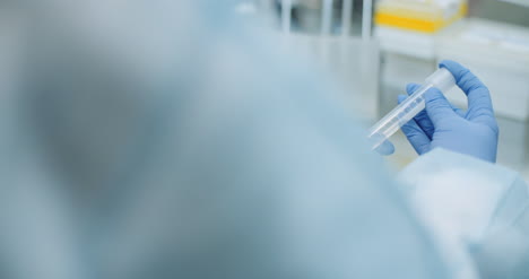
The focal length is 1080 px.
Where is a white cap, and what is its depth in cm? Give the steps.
Pixel: (442, 79)
Opposite edges: (427, 77), (454, 83)
Apparent size = √((454 - 427)² + (83 - 77)²) = 28 px
Real size ≈ 3.2 cm
Distance from the camera = focal length × real size / apparent size = 1080 × 3.2 / 28 = 123.4 cm
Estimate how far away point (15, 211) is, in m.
0.698
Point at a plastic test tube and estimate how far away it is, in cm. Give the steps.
Pixel: (409, 107)
Opposite edges: (370, 142), (449, 71)
Apparent size = √((449 - 370)² + (142 - 71)²) = 106 px
Real size ≈ 11.8 cm
Distance from the camera = focal length × real size / apparent size = 1080 × 11.8 / 106 = 120.2 cm
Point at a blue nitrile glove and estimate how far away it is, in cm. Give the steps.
Pixel: (456, 120)
Opposite edges: (399, 102), (496, 124)
Apparent size = √((496 - 399)² + (124 - 102)²) = 99 px
Real size ≈ 10.6 cm
Distance from the camera = focal length × real size / apparent size = 1080 × 10.6 / 99 = 115.6 cm
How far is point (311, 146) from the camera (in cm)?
71.5
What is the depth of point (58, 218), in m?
0.700
